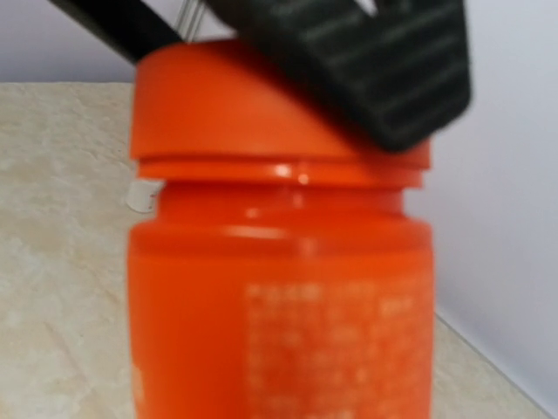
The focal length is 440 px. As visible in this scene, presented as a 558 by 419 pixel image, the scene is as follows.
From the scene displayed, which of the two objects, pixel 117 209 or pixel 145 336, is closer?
pixel 145 336

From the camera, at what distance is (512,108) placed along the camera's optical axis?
484 mm

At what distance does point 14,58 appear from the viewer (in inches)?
23.22

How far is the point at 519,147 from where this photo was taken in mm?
485

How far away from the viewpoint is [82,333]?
0.321 m

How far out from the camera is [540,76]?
45.7 centimetres

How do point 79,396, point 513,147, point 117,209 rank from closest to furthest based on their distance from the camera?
point 79,396
point 117,209
point 513,147

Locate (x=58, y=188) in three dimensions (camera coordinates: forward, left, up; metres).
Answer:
(0.442, 0.228, 0.022)

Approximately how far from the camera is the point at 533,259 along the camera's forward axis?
493 mm

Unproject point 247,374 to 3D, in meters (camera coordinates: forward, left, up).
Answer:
(0.053, 0.003, -0.020)

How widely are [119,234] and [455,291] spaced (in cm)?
42.4

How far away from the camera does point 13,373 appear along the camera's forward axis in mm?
271

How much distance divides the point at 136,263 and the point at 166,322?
0.40 inches

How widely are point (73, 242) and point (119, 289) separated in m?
0.068

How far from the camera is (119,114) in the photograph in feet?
2.047

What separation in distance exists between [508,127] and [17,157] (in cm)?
56.8

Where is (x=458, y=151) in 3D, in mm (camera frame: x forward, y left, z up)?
(533, -231, 73)

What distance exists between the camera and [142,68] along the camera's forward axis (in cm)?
6.2

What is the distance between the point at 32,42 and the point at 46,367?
0.519 meters

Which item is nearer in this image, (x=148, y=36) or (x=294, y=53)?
(x=294, y=53)

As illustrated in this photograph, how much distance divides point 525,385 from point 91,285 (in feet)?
1.746

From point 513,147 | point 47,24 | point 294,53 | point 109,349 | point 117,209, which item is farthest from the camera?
point 47,24

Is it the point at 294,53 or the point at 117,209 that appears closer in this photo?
the point at 294,53
